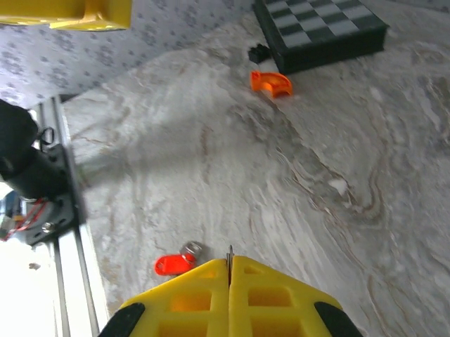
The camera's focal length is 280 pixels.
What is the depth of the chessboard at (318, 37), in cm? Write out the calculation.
Real span ≈ 20.7 cm
Endpoints: (266, 37), (384, 37)
Span in the image = 384 - 266 = 118 px
Depth = focal length × real span / span in the image = 280 × 20.7 / 118 = 49.1 cm
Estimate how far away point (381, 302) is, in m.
0.238
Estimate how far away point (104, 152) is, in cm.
46.1
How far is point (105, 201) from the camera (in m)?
0.390
